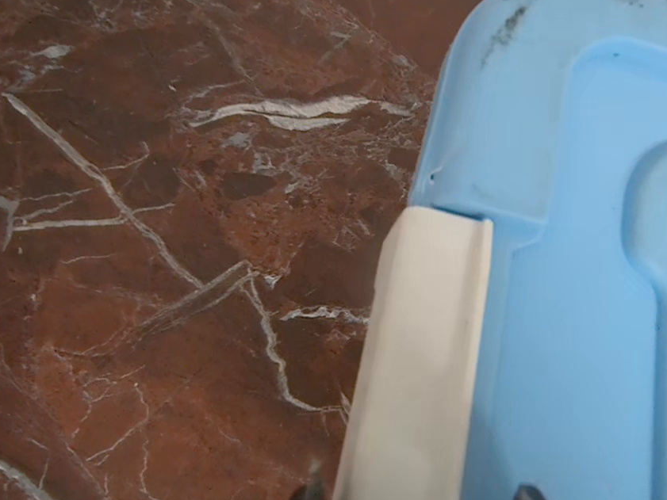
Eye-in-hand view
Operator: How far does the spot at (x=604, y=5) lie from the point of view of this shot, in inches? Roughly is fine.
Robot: The depth of the spot at (x=604, y=5) is 5 inches.
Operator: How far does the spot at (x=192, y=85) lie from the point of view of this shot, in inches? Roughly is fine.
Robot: The depth of the spot at (x=192, y=85) is 12 inches.
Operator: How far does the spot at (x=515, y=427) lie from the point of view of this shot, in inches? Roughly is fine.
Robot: The depth of the spot at (x=515, y=427) is 4 inches.
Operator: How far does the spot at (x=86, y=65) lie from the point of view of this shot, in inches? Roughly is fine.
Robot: The depth of the spot at (x=86, y=65) is 12 inches.
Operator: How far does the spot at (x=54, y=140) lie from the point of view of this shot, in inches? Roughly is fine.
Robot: The depth of the spot at (x=54, y=140) is 12 inches.
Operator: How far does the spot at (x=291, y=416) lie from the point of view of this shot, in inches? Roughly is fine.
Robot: The depth of the spot at (x=291, y=416) is 11 inches.
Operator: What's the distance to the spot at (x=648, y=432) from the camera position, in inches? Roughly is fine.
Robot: From the lens, the spot at (x=648, y=432) is about 4 inches away.
